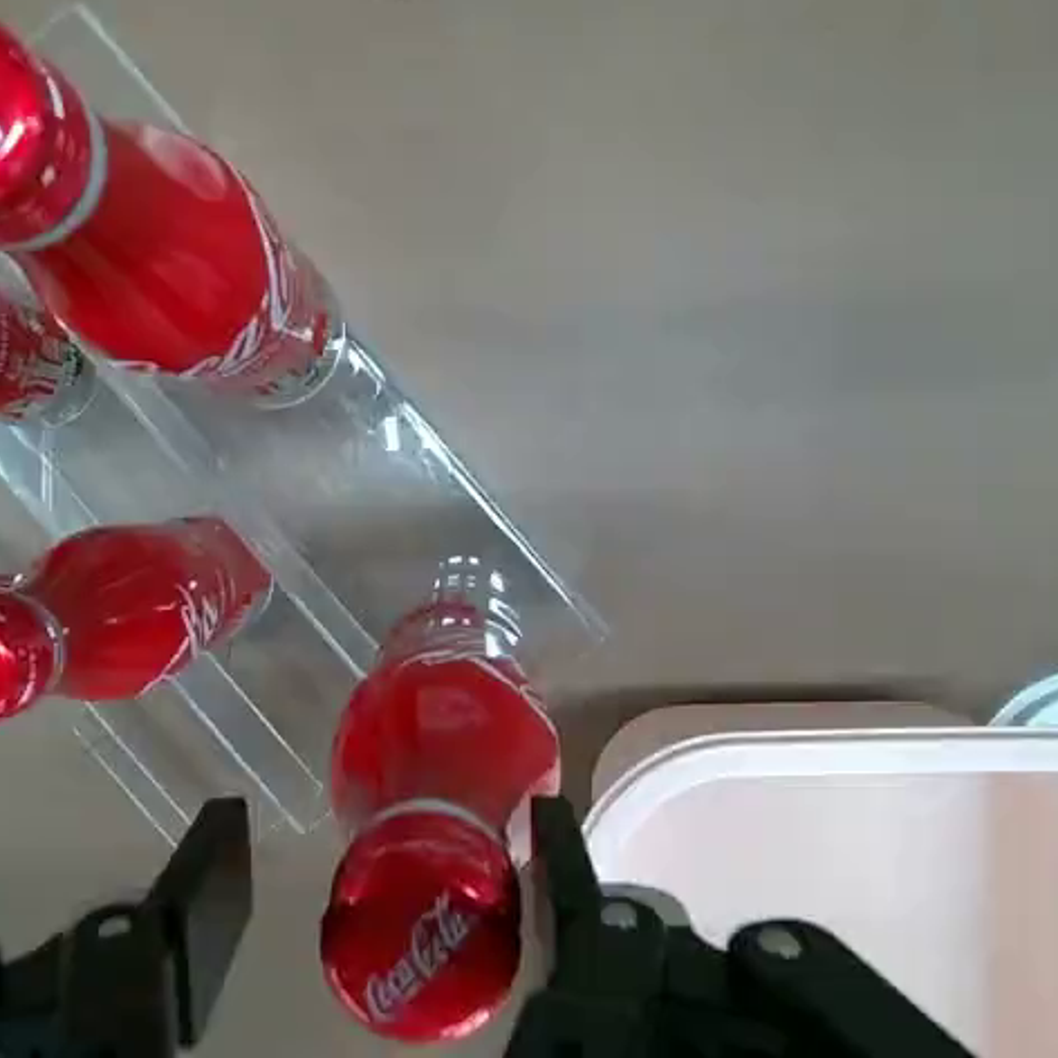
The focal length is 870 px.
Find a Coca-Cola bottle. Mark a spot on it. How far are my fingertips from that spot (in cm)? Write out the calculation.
Where the fingertips would meet: pixel (394, 828), depth: about 15.6 cm
Coca-Cola bottle: pixel (117, 608), depth: about 23.1 cm
Ahead = object depth - fingertip depth = 23.1 - 15.6 = 7.5 cm
Right of the fingertips: about -7.8 cm
Down from the fingertips: about -3.2 cm
Straight-line distance = sqrt(ahead^2 + right^2 + down^2) = sqrt(7.5^2 + (-7.8)^2 + (-3.2)^2) = 11.3 cm
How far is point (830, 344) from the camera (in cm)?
42.5
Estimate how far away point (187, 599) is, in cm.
25.5
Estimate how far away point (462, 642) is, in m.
0.24
